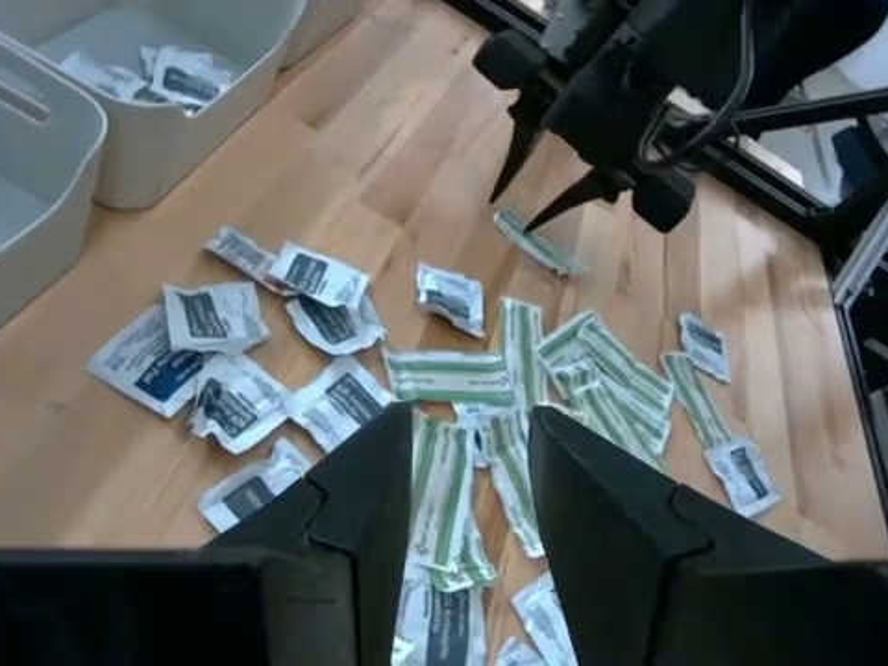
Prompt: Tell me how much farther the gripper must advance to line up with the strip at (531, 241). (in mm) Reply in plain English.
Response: About 386 millimeters, forward only.

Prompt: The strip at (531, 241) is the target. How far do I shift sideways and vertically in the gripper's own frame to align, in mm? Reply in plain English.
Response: You'd move 76 millimeters to the right and 37 millimeters down.

